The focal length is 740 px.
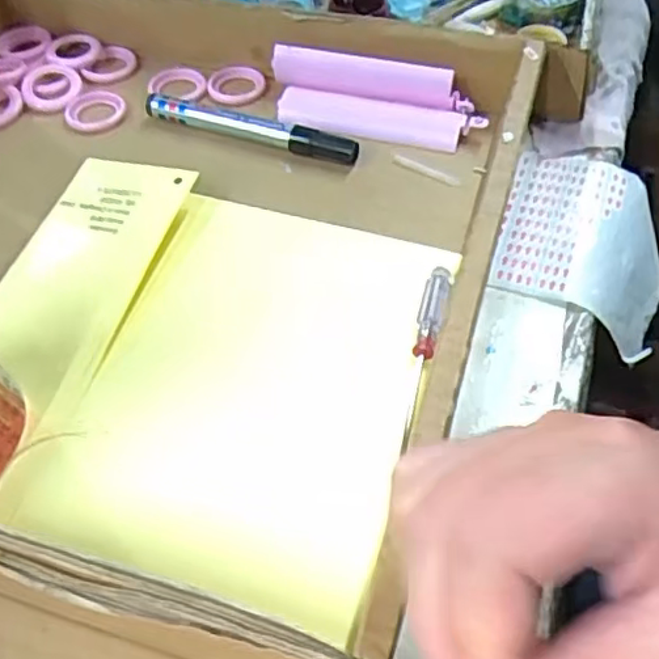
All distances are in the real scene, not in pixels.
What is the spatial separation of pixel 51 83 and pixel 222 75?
4.29 inches

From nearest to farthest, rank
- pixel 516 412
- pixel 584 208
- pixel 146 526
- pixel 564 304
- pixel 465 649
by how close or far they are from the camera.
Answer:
1. pixel 465 649
2. pixel 146 526
3. pixel 516 412
4. pixel 564 304
5. pixel 584 208

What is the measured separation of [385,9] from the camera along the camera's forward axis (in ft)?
1.594

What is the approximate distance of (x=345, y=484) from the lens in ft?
1.026

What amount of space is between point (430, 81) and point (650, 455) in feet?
1.030

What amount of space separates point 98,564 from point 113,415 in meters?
0.099

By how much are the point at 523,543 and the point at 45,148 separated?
39.2 cm

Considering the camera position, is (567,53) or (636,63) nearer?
(567,53)

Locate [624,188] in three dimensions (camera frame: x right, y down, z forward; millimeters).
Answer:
(168, -80, 414)

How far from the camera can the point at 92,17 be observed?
48.4 cm

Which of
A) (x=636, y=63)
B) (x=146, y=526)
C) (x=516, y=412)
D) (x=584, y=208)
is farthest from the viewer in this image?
(x=636, y=63)

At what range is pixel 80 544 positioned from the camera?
0.969 ft

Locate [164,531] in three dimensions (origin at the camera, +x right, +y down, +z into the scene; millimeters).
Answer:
(-66, 81, 298)

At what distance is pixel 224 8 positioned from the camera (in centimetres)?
45.0

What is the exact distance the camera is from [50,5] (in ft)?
1.593

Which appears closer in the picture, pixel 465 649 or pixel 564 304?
pixel 465 649

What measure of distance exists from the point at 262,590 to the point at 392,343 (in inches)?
4.94

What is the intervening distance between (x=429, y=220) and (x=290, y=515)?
0.618ft

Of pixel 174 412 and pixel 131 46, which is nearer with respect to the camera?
pixel 174 412

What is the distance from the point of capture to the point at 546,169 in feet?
1.391

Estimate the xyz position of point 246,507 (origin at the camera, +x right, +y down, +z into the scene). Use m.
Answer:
(-0.034, 0.073, 0.306)

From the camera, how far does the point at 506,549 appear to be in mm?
153

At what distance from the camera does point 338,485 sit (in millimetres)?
313
